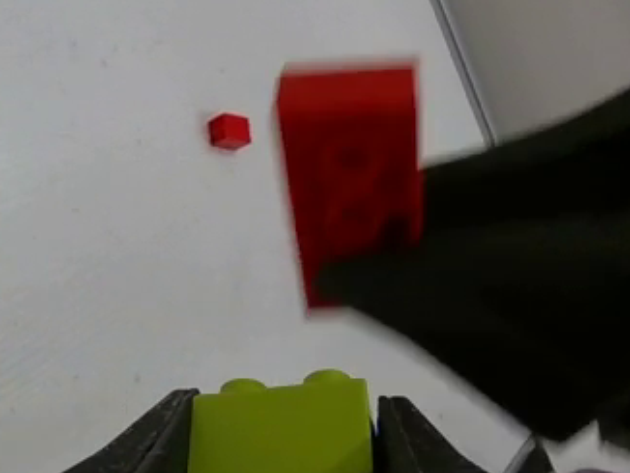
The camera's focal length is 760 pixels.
How far back is the spot at (429, 340) relative to the lime brick near (285, 439), as seen by the camera, in centimeters?
=> It's 6.8cm farther away.
Quick one: depth of the spot at (205, 456), in centimeters?
=> Somewhere near 12.5cm.
Estimate how far from the lens the spot at (62, 72) is. Use centimeters.
=> 39.7cm.
Compared with the spot at (288, 64), is the spot at (16, 259) closer to the camera?
=> Yes
What's the z-distance of the spot at (389, 20) from the camera, in centimeters?
=> 63.6cm or so.
Report the point-to-point distance between the lime brick near (285, 439) and the spot at (205, 456). Use centimeters.
=> It's about 1.4cm.
depth of the spot at (580, 2)
Use centimeters.
=> Estimated at 69.5cm.
